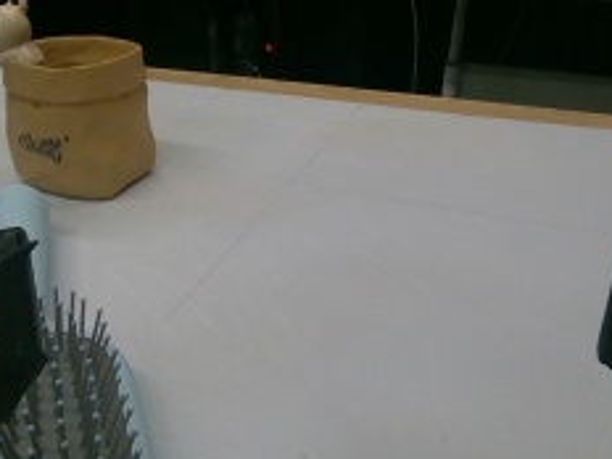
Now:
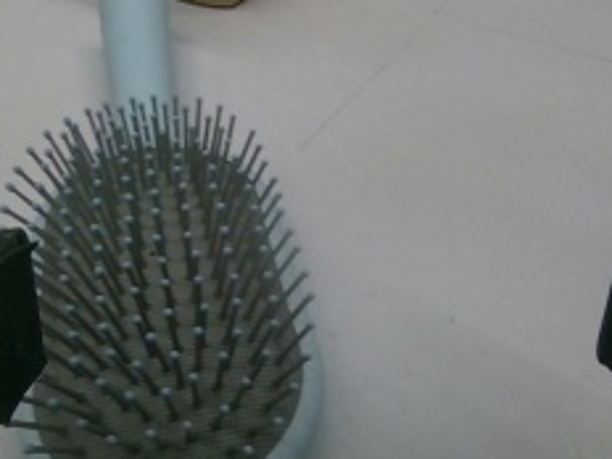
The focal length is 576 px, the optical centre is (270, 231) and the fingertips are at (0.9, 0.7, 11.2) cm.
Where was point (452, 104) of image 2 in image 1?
[306, 259]
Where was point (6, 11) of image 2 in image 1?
out of view
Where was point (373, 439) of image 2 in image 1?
out of view
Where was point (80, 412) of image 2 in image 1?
out of view
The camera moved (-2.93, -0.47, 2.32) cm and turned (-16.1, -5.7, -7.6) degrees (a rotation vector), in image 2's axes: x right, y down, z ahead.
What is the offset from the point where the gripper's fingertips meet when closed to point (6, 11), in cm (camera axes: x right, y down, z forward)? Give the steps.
Same point in image 1: out of view, so can't triangulate
Depth ≈ 28.7 cm
Right of the camera ≈ -13.3 cm
Down from the camera ≈ -11.1 cm
Offset = (right, down, depth) - fingertips = (-13.3, -11.1, 28.7) - (0.9, 0.7, 11.2) = (-14.2, -11.8, 17.5) cm
Between the fingers? no
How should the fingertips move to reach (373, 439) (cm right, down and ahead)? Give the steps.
Same point in image 1: out of view, so can't triangulate
Depth ≈ 13.9 cm
Right of the camera = (x - centre x) × depth / focal length = (373 - 270) × 13.9 / 576 = 2.5 cm
Down from the camera = (y - centre y) × depth / focal length = (439 - 231) × 13.9 / 576 = 5.0 cm
Offset = (right, down, depth) - fingertips = (2.5, 5.0, 13.9) - (0.9, 0.7, 11.2) = (1.6, 4.3, 2.7) cm
Between the fingers? no
